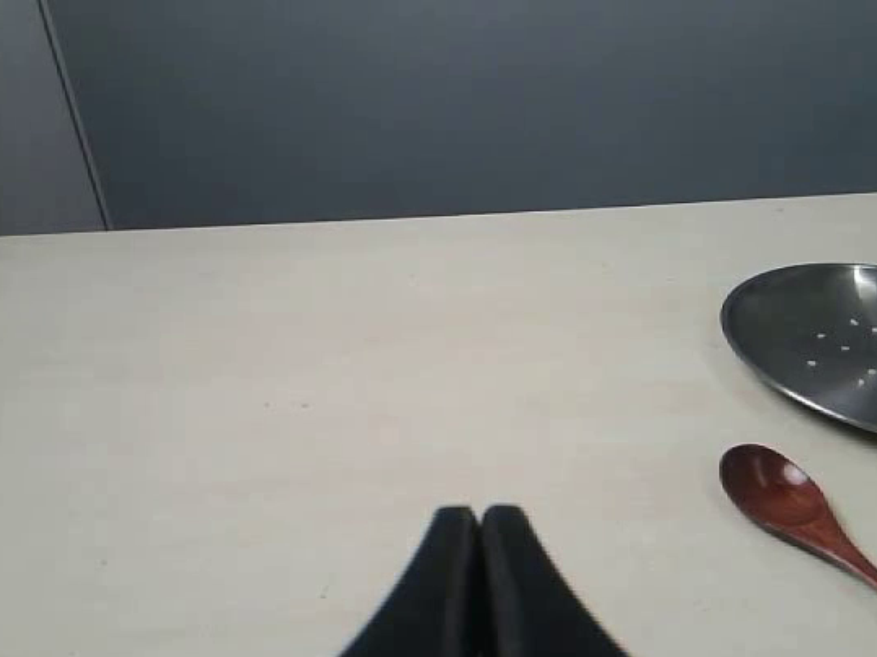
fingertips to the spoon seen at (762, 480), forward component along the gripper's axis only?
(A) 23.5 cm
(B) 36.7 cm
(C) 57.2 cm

A

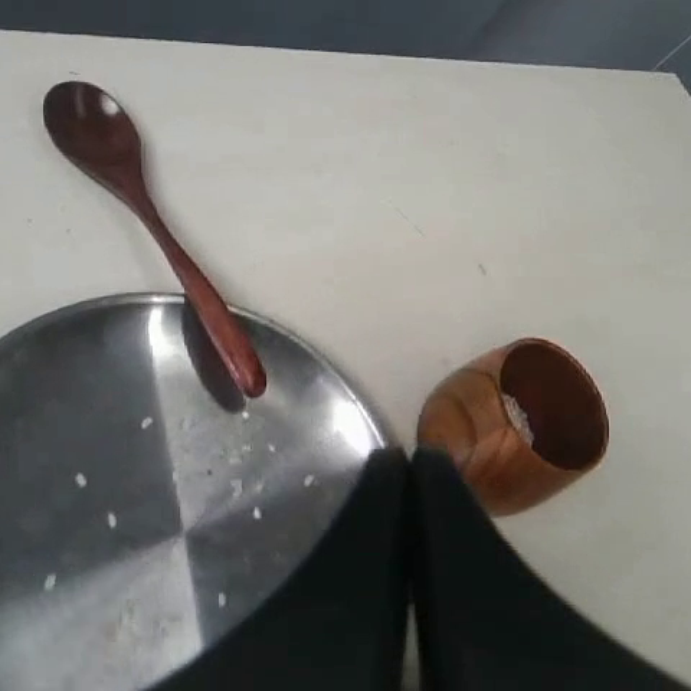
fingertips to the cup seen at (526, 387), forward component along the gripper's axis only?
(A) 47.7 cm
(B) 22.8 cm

B

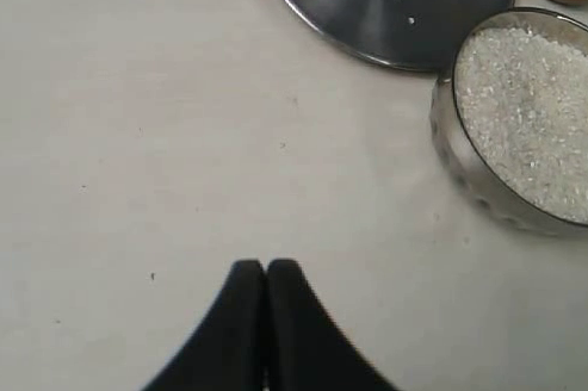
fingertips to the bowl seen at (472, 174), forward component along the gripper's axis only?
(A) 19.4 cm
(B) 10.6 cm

A

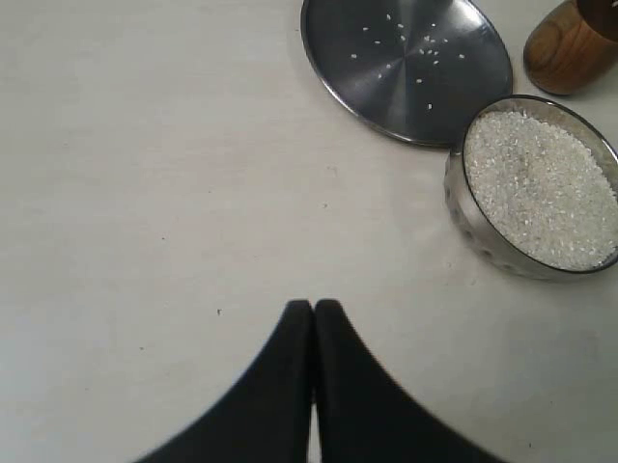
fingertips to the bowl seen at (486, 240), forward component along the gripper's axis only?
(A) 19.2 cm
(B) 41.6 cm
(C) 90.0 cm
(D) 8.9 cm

A

